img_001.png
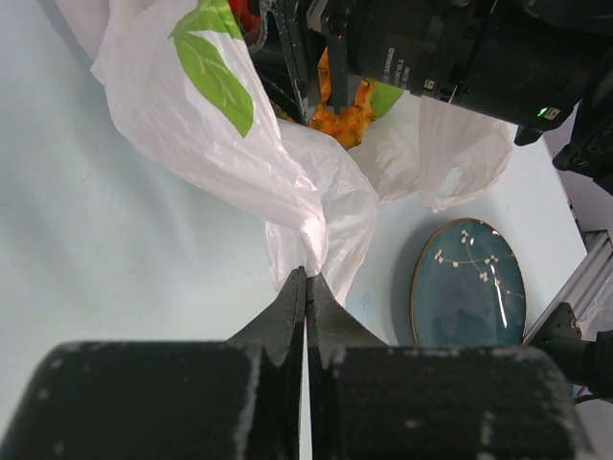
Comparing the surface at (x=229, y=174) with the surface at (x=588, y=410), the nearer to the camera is the surface at (x=229, y=174).
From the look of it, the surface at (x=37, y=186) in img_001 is 10.8 in from the camera.
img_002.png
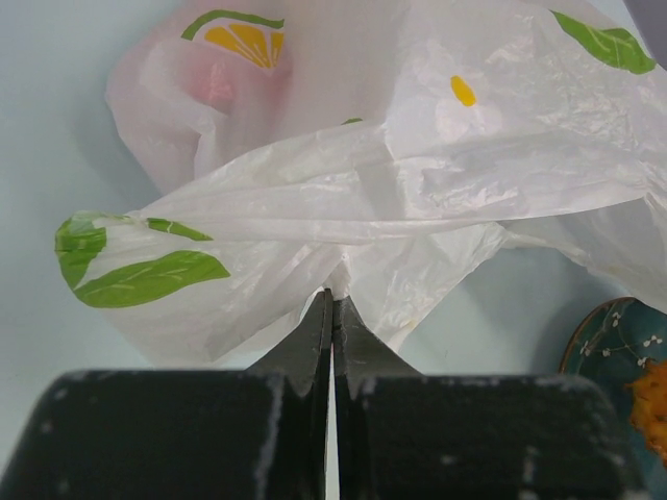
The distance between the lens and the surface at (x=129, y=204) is 10.9 in.
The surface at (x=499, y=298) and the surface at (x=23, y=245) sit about 14.7 in from each other.
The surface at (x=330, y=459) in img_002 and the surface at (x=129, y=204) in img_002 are 9.6 in apart.
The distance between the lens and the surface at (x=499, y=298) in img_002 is 14.9 in.
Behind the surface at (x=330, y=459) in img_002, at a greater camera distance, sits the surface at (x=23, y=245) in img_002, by 6.2 in.
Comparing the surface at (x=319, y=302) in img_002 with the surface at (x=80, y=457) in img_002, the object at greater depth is the surface at (x=319, y=302) in img_002.
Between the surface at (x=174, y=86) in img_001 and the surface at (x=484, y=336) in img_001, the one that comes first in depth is the surface at (x=174, y=86) in img_001.
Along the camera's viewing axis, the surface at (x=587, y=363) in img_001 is 19.0 in out.
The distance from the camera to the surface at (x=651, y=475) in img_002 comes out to 15.7 in.
